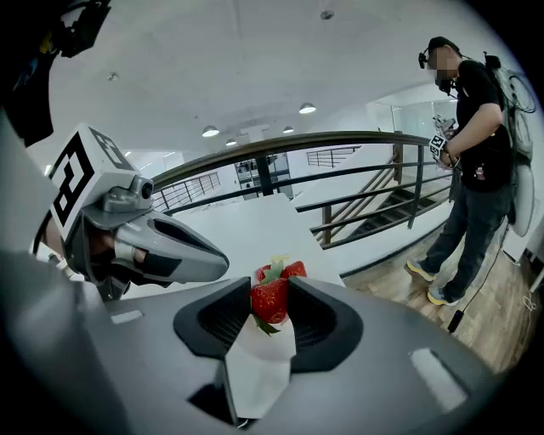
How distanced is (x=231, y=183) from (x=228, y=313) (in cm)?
850.3

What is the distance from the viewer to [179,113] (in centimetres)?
287.7

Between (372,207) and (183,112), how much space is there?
6.09 m

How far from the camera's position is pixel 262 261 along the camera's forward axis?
0.761 feet

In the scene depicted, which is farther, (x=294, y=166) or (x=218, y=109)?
(x=294, y=166)

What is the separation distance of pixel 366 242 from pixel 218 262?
48.51 inches

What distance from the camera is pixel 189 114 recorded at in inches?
123.86

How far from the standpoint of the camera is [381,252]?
0.90 metres

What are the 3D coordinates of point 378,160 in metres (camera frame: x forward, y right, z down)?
(2.199, 2.322, -1.220)

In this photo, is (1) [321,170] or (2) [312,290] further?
(1) [321,170]

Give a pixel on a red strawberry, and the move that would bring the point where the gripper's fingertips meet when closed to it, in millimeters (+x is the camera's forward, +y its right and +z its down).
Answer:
(269, 302), offset (-17, 4, 15)

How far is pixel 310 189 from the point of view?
2336 mm

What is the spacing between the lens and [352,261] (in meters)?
0.92

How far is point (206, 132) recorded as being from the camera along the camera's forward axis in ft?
10.50

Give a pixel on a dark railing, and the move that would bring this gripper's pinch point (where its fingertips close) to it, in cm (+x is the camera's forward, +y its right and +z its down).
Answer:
(340, 140), offset (50.1, 38.7, -47.4)

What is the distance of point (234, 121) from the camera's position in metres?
4.64

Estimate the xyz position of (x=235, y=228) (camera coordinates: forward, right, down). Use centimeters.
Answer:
(37.7, -11.3, 4.0)

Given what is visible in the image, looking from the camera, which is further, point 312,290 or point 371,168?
point 371,168

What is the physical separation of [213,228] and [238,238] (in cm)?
14.4
